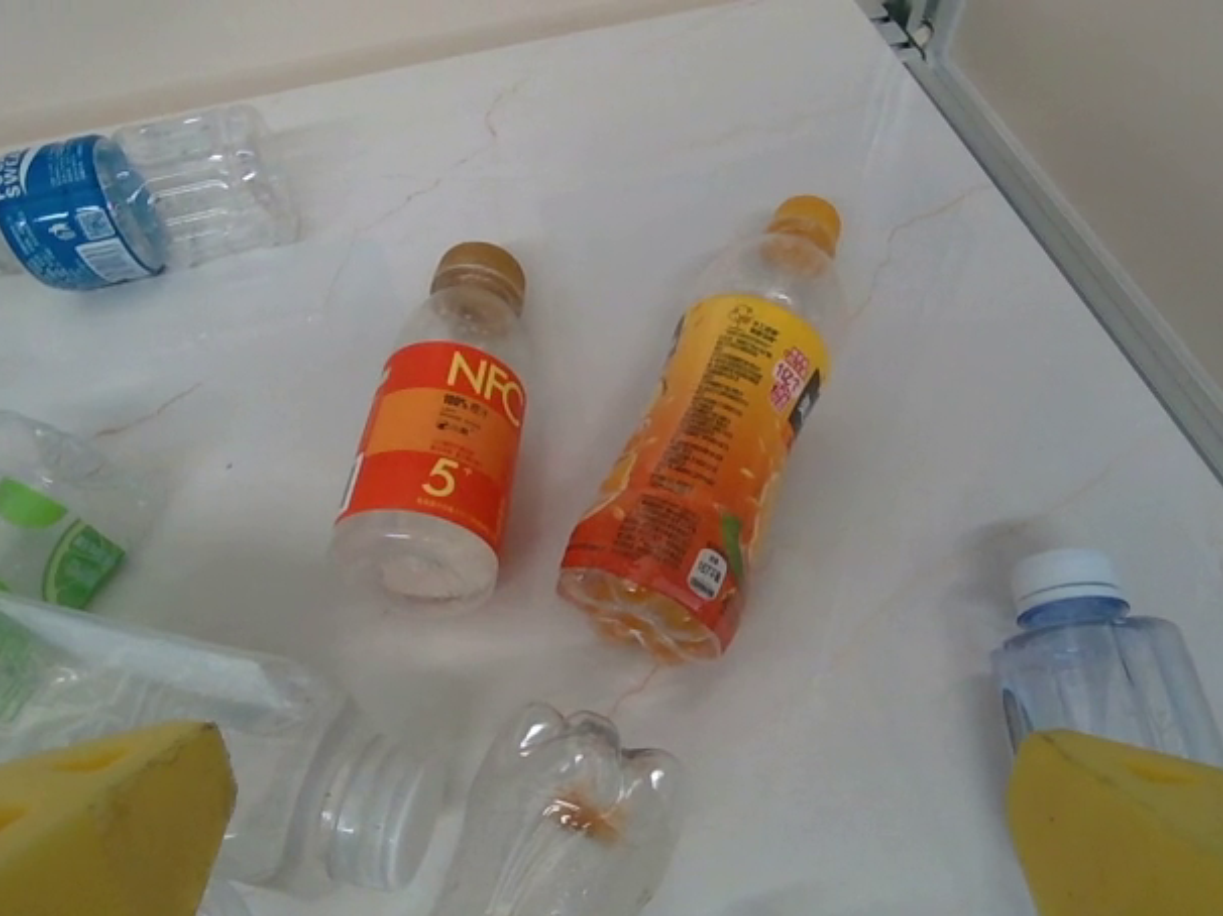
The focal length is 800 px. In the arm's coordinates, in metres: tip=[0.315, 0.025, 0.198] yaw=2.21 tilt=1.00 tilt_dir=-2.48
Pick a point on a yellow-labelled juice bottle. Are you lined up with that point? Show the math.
Yellow-labelled juice bottle: pixel (660, 553)
Where the gripper would land if lowered straight down: (633, 874)
Error right in the picture ≈ 0.010 m
Error up in the picture ≈ 0.089 m
Picture right, in the arm's axes = (cos(yaw), sin(yaw)) = (cos(2.21), sin(2.21)) = (-0.597, 0.803)
Picture up, in the arm's axes = (-sin(yaw), cos(yaw)) = (-0.803, -0.597)
Move = error right · picture right + error up · picture up = 0.010 · (-0.597, 0.803) + 0.089 · (-0.803, -0.597) = (-0.077, -0.045) m
Target = tip + move = (0.315, 0.025) + (-0.077, -0.045) = (0.238, -0.020) m
Distance to move = √((-0.077)² + (-0.045)²) = 0.089 m
Lined up (within 0.02 m)? 0.089 ≥ 0.02, so no
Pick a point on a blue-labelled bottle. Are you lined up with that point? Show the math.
Blue-labelled bottle: pixel (91, 210)
Where the gripper would land if lowered straight down: (633, 874)
Error right in the picture ≈ -0.239 m
Error up in the picture ≈ 0.264 m
Picture right, in the arm's axes = (cos(yaw), sin(yaw)) = (cos(2.21), sin(2.21)) = (-0.597, 0.803)
Picture up, in the arm's axes = (-sin(yaw), cos(yaw)) = (-0.803, -0.597)
Move = error right · picture right + error up · picture up = -0.239 · (-0.597, 0.803) + 0.264 · (-0.803, -0.597) = (-0.069, -0.350) m
Target = tip + move = (0.315, 0.025) + (-0.069, -0.350) = (0.246, -0.325) m
Distance to move = √((-0.069)² + (-0.350)²) = 0.357 m
Lined up (within 0.02 m)? 0.357 ≥ 0.02, so no
